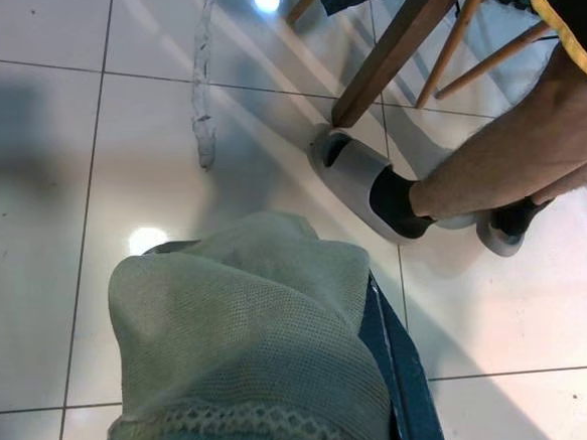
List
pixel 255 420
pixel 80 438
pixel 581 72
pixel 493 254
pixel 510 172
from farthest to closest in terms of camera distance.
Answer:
pixel 493 254
pixel 80 438
pixel 510 172
pixel 581 72
pixel 255 420

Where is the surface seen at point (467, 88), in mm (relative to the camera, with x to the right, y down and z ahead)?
(410, -311, 948)

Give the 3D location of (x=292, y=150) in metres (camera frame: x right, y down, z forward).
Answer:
(-0.002, -0.135, 0.794)

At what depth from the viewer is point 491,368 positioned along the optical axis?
2.589 ft

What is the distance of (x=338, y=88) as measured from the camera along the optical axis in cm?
85.8

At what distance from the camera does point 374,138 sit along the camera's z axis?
2.769 ft

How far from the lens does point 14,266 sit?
2.094 feet

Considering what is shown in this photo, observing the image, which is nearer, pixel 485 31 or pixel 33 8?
pixel 33 8

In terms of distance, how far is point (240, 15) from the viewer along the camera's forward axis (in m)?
0.849

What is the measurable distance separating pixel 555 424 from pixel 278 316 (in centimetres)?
96.2

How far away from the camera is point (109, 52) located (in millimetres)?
762

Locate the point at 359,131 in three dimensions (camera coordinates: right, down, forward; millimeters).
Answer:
(137, -183, 840)

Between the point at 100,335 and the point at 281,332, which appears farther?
the point at 100,335

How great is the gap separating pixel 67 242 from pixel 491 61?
0.835 m

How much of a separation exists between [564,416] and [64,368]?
0.907 metres

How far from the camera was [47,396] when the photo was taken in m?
0.609

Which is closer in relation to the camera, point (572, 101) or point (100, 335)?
point (572, 101)

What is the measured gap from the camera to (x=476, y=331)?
798 millimetres

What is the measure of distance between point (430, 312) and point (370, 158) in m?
0.316

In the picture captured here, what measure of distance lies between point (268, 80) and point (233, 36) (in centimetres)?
11.7

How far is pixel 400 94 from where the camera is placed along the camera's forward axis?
2.930 ft

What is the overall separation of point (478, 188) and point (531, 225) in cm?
47.9

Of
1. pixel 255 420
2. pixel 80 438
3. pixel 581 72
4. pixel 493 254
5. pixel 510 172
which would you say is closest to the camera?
pixel 255 420
